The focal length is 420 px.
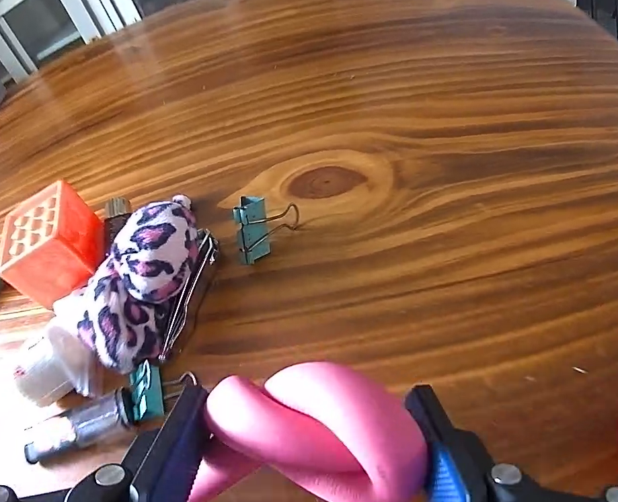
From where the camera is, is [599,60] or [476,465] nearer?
[476,465]

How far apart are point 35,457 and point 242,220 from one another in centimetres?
17.5

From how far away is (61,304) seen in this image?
0.22 metres

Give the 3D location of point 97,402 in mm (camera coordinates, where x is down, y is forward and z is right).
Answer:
(76, 182, -109)

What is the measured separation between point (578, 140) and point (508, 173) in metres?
0.07

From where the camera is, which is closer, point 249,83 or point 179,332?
point 179,332

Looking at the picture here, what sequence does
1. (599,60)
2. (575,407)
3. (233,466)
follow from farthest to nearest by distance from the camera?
(599,60) → (575,407) → (233,466)

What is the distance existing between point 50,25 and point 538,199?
1.80 meters

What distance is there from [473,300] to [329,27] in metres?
0.31

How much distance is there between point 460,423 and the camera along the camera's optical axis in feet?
0.51

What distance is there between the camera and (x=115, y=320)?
0.17 m

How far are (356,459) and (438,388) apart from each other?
0.09 meters

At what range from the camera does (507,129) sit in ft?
0.81

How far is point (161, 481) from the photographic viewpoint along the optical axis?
72 millimetres

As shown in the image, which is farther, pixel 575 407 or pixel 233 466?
pixel 575 407

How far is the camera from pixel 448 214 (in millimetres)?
216

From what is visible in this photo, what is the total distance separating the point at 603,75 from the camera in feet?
0.88

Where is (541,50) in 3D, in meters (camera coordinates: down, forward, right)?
(-0.185, 0.297, 0.205)

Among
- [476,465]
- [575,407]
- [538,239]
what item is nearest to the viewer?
[476,465]

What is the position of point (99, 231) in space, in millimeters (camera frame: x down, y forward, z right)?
(-15, 248, -137)

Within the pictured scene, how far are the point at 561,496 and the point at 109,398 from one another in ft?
0.64

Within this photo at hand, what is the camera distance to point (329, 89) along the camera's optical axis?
30.1cm

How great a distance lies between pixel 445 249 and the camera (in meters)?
0.20
